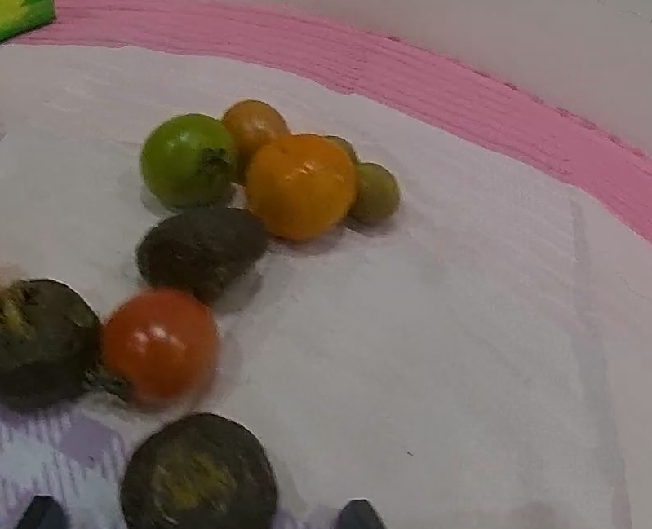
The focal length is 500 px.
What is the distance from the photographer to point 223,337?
14.8 cm

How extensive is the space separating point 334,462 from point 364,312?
0.183 feet

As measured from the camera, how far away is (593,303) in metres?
0.208

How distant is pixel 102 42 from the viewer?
0.313 metres

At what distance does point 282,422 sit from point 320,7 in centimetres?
37.7

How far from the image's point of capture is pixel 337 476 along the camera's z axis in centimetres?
12.4

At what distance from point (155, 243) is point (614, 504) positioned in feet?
0.559

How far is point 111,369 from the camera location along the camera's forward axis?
0.376 ft

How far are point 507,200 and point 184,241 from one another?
17.4 cm

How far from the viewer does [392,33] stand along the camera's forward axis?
0.398 meters

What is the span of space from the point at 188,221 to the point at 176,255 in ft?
0.038

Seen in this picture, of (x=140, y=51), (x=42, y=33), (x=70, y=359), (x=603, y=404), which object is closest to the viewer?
(x=70, y=359)

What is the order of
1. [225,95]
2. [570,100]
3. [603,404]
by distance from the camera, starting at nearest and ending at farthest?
[603,404]
[225,95]
[570,100]

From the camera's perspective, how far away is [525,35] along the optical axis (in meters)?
0.366

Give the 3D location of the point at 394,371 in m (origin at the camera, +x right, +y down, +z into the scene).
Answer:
(0.022, 0.032, 0.153)

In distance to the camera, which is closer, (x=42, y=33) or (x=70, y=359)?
(x=70, y=359)

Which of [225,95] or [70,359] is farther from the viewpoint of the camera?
[225,95]

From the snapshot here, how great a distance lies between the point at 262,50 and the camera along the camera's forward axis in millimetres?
326

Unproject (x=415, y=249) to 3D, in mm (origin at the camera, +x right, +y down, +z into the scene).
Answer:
(36, -7, 198)

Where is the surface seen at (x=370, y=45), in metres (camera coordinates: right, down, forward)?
(0.043, -0.174, 0.373)

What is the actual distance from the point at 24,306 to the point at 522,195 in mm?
239

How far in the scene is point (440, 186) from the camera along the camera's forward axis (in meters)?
0.239

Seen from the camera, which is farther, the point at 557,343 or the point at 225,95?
the point at 225,95
